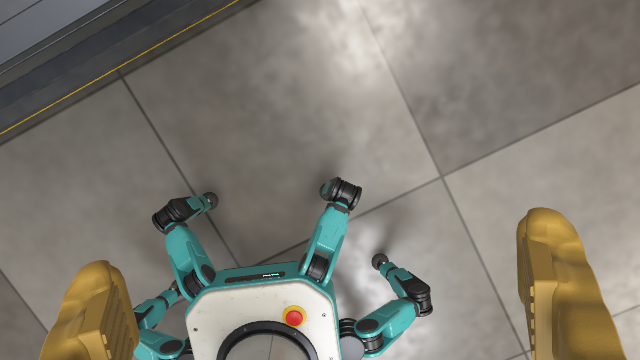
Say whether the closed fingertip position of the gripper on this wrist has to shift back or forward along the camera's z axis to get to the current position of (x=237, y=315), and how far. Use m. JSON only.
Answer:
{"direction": "forward", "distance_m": 0.854}

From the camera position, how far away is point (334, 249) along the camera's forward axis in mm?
1054

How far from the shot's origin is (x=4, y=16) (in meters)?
0.42

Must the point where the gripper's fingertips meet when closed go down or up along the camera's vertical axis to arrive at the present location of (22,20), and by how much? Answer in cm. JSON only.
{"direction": "up", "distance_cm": 15.0}

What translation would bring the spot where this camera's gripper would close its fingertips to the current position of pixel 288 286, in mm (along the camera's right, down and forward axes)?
(-60, 172, 834)

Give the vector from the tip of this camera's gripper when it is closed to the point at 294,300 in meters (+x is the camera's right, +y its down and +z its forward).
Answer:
(-0.049, 0.200, 0.843)

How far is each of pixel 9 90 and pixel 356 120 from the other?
0.76 meters

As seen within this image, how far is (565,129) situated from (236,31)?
0.85 m

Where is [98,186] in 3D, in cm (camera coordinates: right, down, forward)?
(-58.4, 1.7, 139.0)

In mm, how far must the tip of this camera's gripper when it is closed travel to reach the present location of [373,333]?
942

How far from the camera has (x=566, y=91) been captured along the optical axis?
130.3 cm

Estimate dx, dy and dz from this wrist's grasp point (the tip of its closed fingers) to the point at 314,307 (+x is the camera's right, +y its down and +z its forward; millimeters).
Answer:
(-11, 215, 847)

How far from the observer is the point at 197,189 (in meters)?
1.39

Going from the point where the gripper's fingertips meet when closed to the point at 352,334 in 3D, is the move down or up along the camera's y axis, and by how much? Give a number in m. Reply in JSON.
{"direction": "down", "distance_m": 0.282}

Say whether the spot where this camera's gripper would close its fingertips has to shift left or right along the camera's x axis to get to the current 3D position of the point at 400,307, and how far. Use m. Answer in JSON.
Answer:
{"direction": "right", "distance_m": 0.173}

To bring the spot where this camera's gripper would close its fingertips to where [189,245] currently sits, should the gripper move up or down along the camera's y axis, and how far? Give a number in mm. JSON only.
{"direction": "down", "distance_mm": 102}

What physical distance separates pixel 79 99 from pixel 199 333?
0.68m

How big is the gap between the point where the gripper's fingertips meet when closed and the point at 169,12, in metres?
0.83

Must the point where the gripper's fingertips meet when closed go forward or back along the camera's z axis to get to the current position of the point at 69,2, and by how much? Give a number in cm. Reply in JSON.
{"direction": "forward", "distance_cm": 21.3}

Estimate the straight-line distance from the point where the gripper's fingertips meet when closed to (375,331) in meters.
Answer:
0.94
